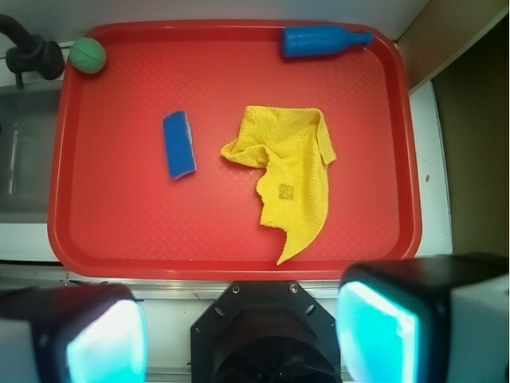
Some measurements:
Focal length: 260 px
> need distance the red tray located at x=240, y=251 to the yellow cloth located at x=292, y=171
4.0 inches
> How wide does the hand have to open to take the blue sponge located at x=179, y=146?
1.1 inches
